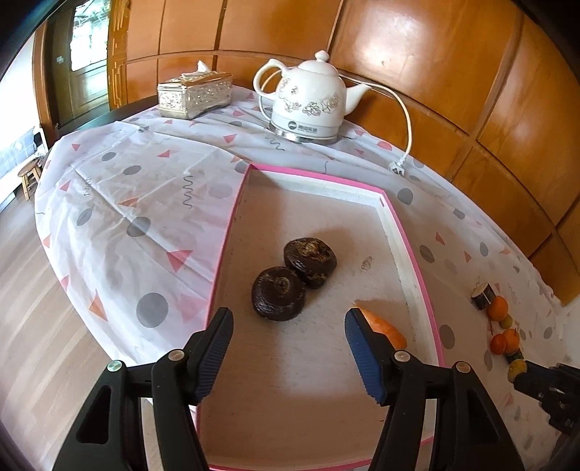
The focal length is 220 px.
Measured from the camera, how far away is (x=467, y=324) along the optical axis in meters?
0.210

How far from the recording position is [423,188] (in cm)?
39.8

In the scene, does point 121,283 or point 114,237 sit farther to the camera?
point 114,237

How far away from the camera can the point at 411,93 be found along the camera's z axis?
0.344 metres

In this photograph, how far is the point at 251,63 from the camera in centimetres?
46.7

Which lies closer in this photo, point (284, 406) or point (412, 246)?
point (284, 406)

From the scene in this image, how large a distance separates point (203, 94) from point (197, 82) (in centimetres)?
3.8

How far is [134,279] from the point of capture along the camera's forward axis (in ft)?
0.548

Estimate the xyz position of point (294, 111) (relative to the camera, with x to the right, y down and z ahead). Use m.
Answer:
(0.012, -0.263, 0.354)

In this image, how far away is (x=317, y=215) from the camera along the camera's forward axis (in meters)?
0.262

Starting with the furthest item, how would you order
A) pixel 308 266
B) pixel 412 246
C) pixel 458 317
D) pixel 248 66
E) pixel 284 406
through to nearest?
pixel 248 66 > pixel 412 246 > pixel 458 317 > pixel 308 266 > pixel 284 406

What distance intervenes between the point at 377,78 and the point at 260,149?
0.339m

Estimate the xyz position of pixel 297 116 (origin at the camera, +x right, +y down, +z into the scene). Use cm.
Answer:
(1.7, -25.4, 36.1)

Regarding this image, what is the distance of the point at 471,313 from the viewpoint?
0.732 feet

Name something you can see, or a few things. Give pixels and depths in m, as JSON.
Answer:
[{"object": "tray", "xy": [409, 254], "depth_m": 0.216}, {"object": "white kettle", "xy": [307, 101], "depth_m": 0.337}, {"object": "silver tissue box", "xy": [194, 94], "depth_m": 0.375}]

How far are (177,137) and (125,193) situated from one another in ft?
0.570

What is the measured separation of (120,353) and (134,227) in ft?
0.437

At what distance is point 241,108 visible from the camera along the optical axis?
47.7 centimetres
